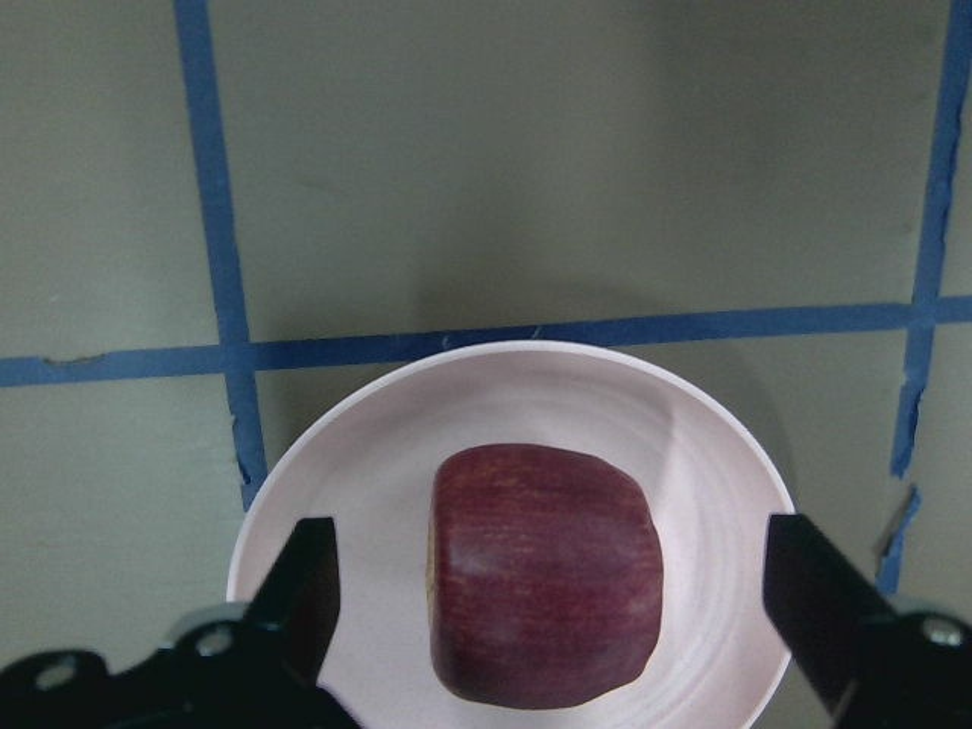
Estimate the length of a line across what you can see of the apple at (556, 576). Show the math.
True size ≈ 6.2 cm
Edges: (434, 575), (663, 577)
Size in pixels = √((663 - 434)² + (577 - 575)²) = 229 px
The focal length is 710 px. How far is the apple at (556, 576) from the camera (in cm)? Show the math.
Depth = focal length × true size / size in pixels = 710 × 6.2 / 229 = 19.2 cm
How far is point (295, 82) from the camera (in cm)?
21.7
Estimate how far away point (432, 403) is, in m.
0.237
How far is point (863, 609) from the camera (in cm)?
10.8
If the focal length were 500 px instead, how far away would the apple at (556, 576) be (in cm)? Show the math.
Depth = focal length × true size / size in pixels = 500 × 6.2 / 229 = 13.5 cm
